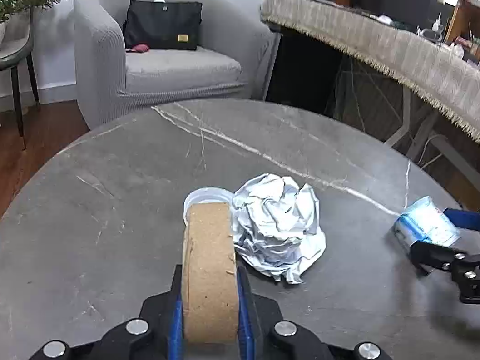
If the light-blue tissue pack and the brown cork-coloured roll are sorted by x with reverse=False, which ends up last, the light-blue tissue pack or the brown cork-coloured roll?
the light-blue tissue pack

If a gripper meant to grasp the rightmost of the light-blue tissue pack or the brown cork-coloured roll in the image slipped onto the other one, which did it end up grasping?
the brown cork-coloured roll

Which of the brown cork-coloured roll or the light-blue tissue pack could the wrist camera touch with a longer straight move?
the light-blue tissue pack

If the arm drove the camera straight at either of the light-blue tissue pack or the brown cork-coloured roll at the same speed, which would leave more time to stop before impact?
the light-blue tissue pack

